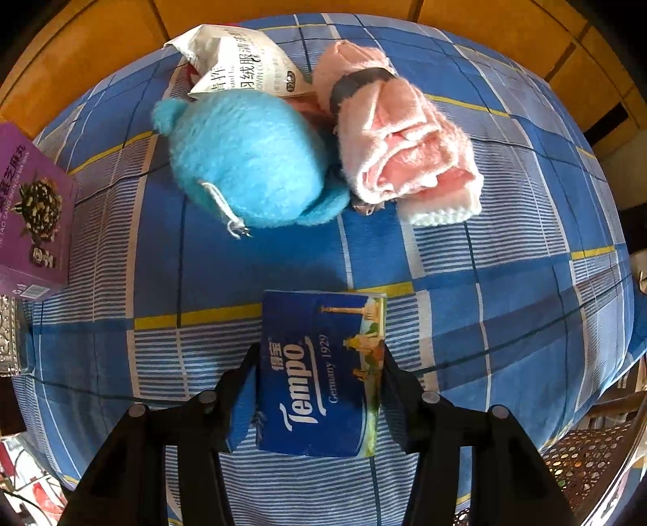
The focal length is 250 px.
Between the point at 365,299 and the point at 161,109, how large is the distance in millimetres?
119

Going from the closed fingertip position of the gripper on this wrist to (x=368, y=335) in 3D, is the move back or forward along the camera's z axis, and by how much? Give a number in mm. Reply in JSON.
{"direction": "back", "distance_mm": 33}

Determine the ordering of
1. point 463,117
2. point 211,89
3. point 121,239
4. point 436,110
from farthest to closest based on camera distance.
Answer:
point 463,117 > point 121,239 > point 211,89 > point 436,110

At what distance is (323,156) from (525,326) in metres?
0.16

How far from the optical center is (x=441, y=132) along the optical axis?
0.217ft

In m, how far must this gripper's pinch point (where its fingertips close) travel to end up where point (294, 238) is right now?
0.06

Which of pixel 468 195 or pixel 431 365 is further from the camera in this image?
pixel 431 365

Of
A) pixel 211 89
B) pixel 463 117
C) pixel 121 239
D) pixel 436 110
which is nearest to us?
pixel 436 110

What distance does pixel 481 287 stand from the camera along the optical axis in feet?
0.41

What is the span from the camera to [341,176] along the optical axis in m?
0.10

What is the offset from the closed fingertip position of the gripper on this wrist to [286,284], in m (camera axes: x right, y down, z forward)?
(-0.017, -0.036, -0.004)

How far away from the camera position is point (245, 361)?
0.09 metres

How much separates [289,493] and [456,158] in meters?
0.18

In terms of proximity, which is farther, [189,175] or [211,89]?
[211,89]

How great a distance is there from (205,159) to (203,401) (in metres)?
0.08

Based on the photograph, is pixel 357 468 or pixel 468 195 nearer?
pixel 468 195

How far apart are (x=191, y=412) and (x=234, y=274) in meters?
0.08

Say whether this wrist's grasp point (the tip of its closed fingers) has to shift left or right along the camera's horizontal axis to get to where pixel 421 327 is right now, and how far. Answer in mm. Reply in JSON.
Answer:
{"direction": "right", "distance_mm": 53}

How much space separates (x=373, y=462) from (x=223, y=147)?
0.522 ft

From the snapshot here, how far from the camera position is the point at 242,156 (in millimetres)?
71

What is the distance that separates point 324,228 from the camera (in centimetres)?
13.1

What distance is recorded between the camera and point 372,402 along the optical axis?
0.293 ft

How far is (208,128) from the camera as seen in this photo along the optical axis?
67 mm

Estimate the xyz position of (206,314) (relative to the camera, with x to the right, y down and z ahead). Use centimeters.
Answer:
(-5.9, 1.6, 12.2)

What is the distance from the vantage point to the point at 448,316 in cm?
12.3

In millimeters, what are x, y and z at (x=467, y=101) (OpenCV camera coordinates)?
(140, -170, 154)

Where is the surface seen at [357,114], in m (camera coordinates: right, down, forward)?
(0.014, -0.058, 0.071)
